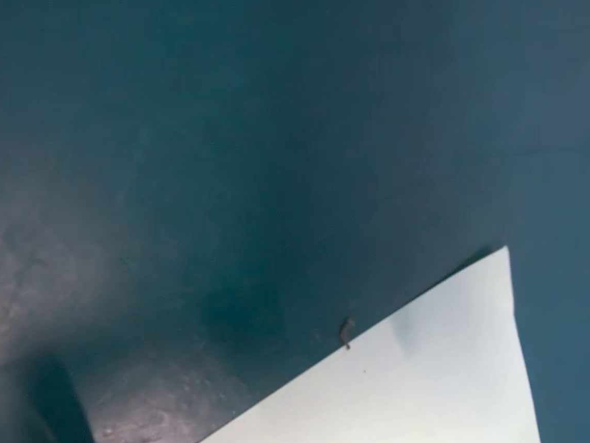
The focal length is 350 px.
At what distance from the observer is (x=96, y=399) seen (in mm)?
84

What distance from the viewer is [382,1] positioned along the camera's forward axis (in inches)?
3.86

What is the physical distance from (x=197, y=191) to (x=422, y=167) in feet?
0.222

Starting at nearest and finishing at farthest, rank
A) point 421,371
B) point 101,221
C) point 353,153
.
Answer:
point 101,221 → point 353,153 → point 421,371

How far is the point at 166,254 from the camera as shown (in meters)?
0.086

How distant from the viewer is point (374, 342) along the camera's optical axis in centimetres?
11.3

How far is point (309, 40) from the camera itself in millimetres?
92

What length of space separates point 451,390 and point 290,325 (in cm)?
7.2

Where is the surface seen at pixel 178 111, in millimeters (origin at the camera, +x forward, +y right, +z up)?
(83, -28, 24)

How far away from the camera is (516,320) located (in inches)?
5.35

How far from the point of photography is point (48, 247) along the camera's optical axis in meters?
0.076

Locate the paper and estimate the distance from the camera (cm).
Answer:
[371,438], 11.8 cm

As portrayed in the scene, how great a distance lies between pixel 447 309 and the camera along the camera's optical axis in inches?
4.79

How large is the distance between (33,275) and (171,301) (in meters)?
0.031

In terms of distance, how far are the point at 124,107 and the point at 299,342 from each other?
0.246 ft

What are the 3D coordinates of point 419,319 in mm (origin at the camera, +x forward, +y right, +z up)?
(118, 41, -32)

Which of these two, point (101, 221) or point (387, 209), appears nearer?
point (101, 221)

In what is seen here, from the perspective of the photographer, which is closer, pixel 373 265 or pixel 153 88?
pixel 153 88
